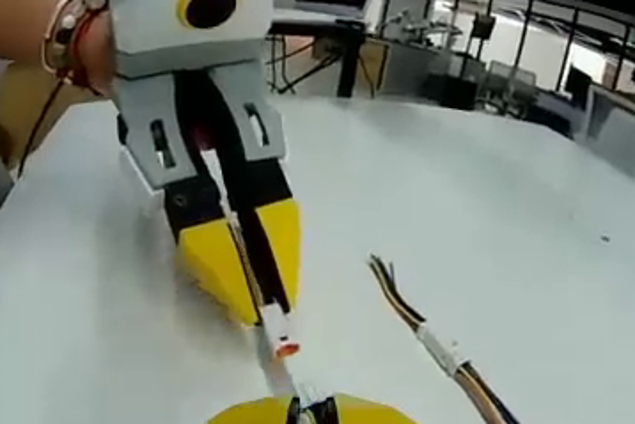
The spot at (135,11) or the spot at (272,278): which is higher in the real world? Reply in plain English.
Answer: The spot at (135,11) is higher.
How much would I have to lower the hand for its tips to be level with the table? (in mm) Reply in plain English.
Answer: The drop is 33mm.
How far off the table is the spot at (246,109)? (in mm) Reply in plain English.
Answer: Its height is 97mm.
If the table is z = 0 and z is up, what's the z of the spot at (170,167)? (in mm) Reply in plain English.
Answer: It's 78mm up.
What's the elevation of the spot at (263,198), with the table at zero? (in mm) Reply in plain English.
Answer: Its height is 66mm.
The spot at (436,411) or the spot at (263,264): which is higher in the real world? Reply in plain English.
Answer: It's the spot at (263,264).
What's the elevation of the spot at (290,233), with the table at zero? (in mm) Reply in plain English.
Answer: It's 53mm up.
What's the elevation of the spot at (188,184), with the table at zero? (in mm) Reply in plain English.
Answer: Its height is 72mm.
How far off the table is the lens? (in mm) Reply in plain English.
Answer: The camera is at 147mm.
